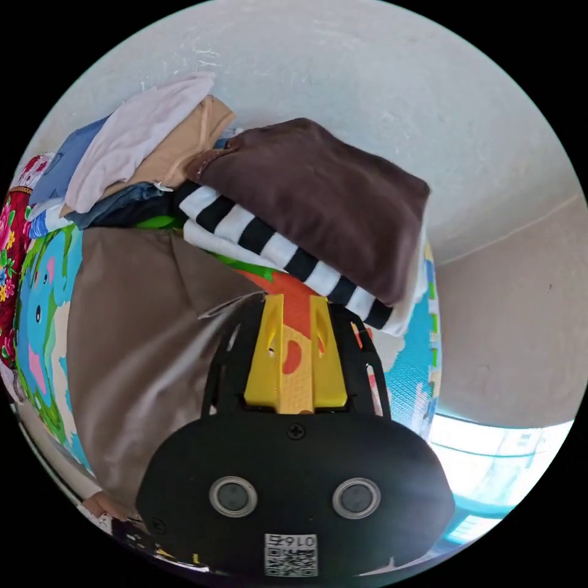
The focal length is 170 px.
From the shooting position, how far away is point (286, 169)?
0.785ft

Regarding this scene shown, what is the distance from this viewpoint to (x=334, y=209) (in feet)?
0.781

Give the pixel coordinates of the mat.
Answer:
(43,306)

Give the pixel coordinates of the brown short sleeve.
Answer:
[135,343]

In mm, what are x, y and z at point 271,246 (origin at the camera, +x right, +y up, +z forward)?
(-31, 76, 247)

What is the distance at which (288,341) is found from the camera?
295 millimetres

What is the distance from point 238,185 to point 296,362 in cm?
30.3

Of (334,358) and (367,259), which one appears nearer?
(334,358)

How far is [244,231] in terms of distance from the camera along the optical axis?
0.781 feet

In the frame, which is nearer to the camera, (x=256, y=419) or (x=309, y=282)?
(x=256, y=419)

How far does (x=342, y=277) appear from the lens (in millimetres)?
268

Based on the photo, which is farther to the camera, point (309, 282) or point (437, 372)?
point (437, 372)

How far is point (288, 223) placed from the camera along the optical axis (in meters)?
0.233

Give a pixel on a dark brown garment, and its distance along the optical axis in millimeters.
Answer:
[324, 196], 243 millimeters

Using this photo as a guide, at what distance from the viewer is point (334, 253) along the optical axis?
23.9cm

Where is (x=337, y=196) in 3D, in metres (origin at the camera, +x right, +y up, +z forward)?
(0.073, 0.164, 0.248)

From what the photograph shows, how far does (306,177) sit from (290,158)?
5.7 cm

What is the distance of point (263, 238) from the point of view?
9.59 inches

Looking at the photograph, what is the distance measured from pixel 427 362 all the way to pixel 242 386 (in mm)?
485

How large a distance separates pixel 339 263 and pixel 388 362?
0.820 feet
